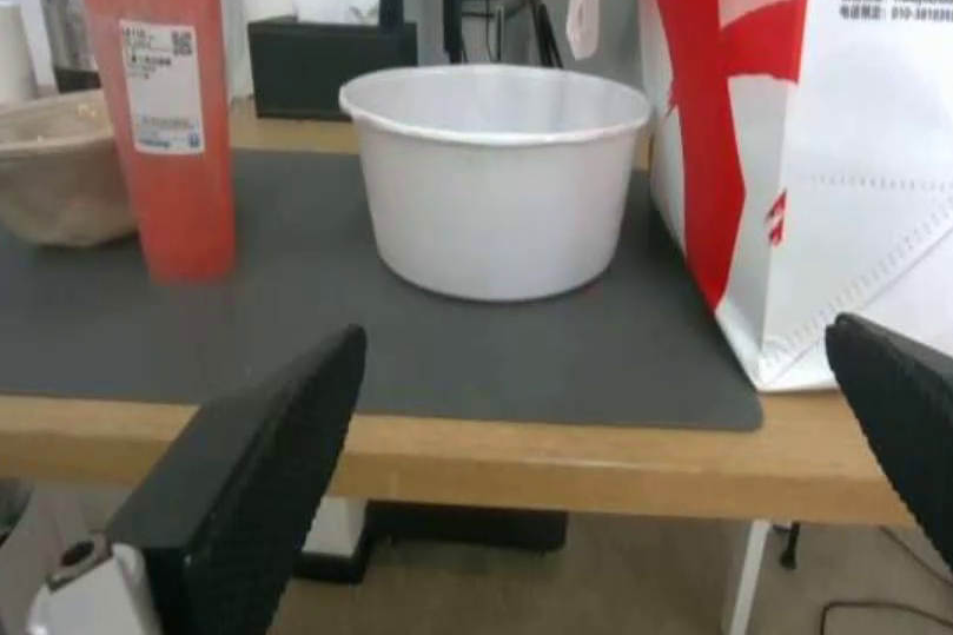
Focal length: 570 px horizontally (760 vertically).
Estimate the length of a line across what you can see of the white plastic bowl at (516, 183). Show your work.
Real size ≈ 18.2 cm
Opposite edges: (365, 183), (628, 183)
Size in the image = 628 − 365 = 263 px
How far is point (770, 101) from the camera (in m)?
0.295
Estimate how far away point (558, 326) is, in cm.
37.1
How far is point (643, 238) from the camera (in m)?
0.500
